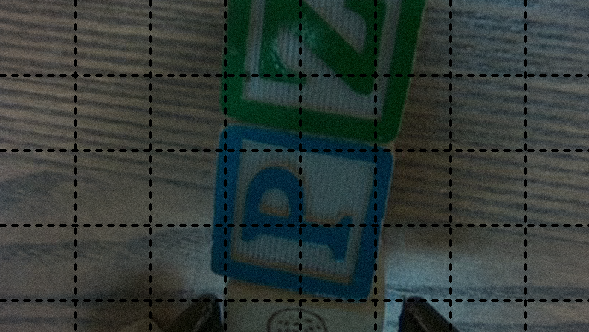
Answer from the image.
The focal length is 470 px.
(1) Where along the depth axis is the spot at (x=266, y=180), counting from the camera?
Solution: ~8.1 centimeters.
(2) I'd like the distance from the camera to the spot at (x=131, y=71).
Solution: ~11.1 centimeters.
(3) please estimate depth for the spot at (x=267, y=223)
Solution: ~8.3 centimeters.
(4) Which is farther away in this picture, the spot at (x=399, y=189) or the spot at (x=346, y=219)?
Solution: The spot at (x=399, y=189).
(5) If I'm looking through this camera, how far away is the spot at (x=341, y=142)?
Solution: ~7.7 centimeters.
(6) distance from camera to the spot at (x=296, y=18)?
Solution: ~7.2 centimeters.
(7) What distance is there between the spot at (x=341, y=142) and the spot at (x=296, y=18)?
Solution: ~2.1 centimeters.
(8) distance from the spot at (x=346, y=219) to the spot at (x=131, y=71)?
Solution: ~6.4 centimeters.
